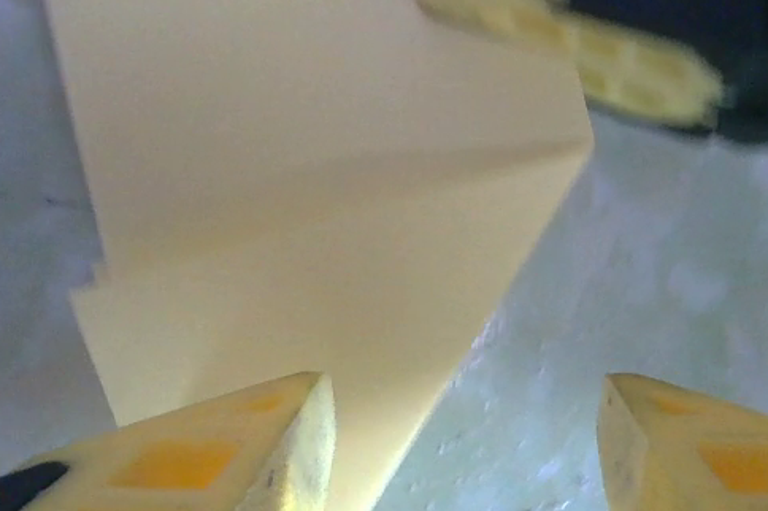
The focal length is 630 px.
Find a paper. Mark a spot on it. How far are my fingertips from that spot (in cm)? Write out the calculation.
Where the fingertips would meet: pixel (465, 365), depth: about 9.5 cm
Paper: pixel (329, 172), depth: about 12.9 cm
Forward = object depth - fingertip depth = 12.9 - 9.5 = 3.4 cm
Right of the fingertips: about -2.8 cm
Down from the fingertips: about -3.0 cm
Total distance = sqrt(forward^2 + right^2 + down^2) = sqrt(3.4^2 + (-2.8)^2 + (-3.0)^2) = 5.3 cm
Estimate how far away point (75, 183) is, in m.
0.120
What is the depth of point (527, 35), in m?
0.124
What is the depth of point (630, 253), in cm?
18.7
